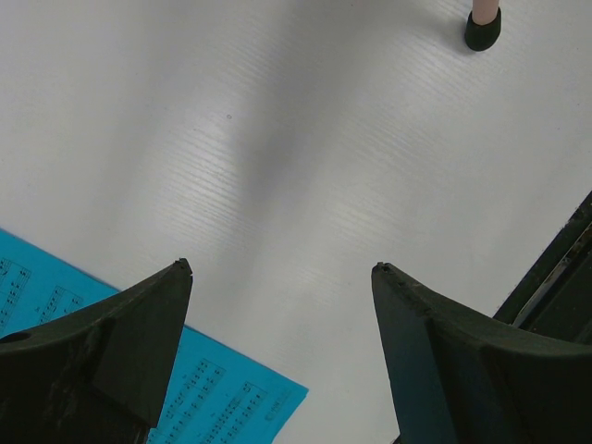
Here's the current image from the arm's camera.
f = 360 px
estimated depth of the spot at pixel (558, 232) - 28.0 centimeters
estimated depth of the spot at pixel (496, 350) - 6.2 centimeters
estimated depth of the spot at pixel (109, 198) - 25.6 centimeters
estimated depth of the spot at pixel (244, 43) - 23.0 centimeters
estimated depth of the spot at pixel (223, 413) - 31.7 centimeters
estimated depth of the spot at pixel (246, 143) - 24.9 centimeters
